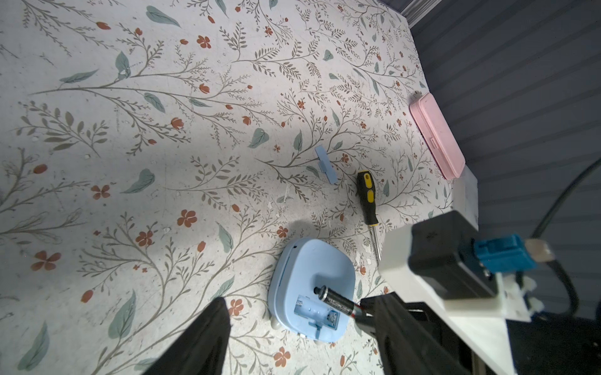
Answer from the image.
The screwdriver at (366,188) on the left side of the tool?
=> No
remaining gripper advance to the screwdriver at (366,188), in meters?
=> Around 0.230 m
